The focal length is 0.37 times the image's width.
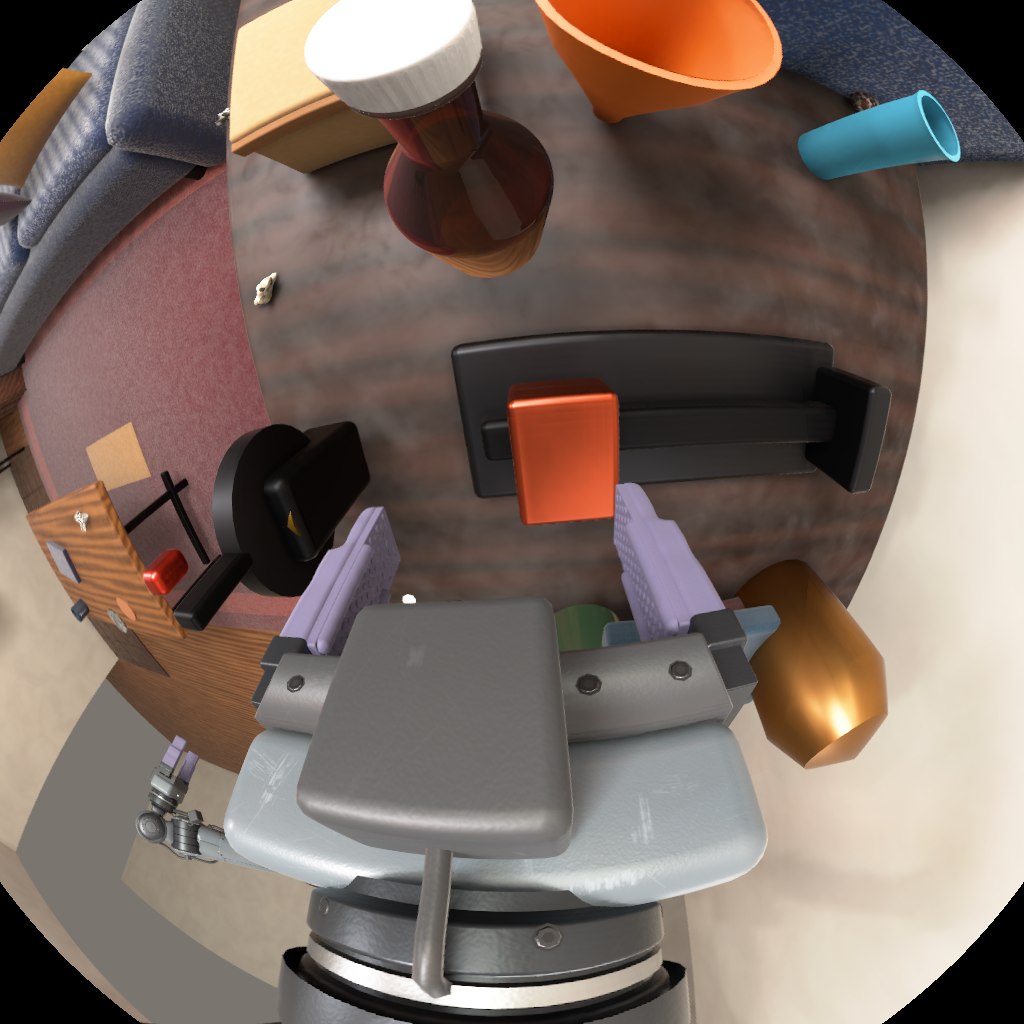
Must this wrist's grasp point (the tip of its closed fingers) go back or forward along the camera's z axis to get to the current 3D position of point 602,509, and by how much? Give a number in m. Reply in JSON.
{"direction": "forward", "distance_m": 0.061}

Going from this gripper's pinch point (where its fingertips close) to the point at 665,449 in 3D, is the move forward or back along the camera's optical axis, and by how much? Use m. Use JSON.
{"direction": "forward", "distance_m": 0.132}

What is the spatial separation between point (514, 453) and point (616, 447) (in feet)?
0.18

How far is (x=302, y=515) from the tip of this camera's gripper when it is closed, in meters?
0.12

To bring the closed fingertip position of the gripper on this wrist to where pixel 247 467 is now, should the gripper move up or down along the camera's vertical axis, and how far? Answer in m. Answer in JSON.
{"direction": "up", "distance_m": 0.028}

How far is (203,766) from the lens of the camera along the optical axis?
3.78 m

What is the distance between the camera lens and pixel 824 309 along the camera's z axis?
224 millimetres

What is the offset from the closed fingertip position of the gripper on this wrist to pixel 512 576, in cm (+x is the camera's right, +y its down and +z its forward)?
(0.5, 5.9, 21.7)

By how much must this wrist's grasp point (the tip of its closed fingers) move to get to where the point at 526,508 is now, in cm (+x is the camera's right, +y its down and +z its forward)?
(1.3, -0.7, 6.2)

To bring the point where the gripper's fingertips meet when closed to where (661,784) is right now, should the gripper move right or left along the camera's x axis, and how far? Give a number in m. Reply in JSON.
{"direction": "right", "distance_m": 0.027}

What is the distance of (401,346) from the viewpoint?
26.6cm

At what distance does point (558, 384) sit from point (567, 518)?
3.11 inches

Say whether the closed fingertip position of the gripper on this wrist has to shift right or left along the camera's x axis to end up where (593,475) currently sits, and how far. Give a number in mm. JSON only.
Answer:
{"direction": "right", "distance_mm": 50}

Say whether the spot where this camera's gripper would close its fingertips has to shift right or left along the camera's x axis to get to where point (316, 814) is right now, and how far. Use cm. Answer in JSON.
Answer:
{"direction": "left", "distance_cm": 1.7}

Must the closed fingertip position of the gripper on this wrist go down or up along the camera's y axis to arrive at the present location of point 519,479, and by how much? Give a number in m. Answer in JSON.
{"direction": "up", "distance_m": 0.023}

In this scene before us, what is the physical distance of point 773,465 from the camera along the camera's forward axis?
0.955ft

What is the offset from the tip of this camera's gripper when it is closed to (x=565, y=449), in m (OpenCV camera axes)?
(0.033, -0.038, 0.043)

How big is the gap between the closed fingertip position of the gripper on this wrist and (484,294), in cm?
18.6

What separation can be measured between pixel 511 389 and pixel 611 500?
0.287 feet

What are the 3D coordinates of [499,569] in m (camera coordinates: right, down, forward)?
(-0.012, 0.056, 0.371)
